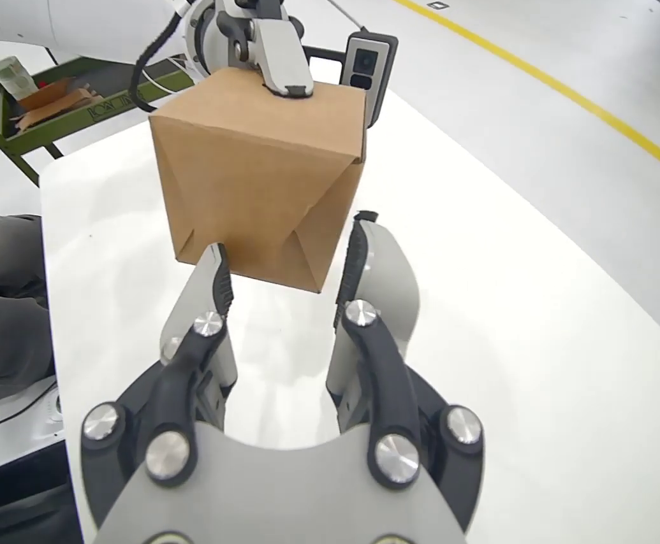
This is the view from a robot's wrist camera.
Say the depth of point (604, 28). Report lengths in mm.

1706 millimetres

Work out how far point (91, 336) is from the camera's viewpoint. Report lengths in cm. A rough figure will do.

32 centimetres

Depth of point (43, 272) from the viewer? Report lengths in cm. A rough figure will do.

54 centimetres

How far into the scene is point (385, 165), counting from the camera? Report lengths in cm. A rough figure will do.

44 centimetres

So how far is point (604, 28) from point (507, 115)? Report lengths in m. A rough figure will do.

1.25 metres

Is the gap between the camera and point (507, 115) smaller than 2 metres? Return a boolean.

true

